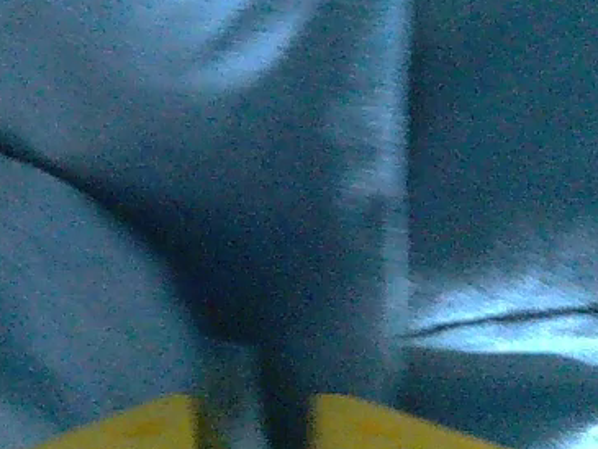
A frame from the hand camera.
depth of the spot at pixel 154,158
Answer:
132 millimeters
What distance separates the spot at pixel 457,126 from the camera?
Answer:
126 millimeters
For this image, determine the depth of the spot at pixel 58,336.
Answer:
137 millimeters
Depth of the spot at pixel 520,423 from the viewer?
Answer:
147 millimeters
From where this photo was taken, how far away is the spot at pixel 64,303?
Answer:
136 millimeters
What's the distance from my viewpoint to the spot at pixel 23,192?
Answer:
136 millimeters
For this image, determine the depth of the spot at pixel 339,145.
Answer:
125 millimeters
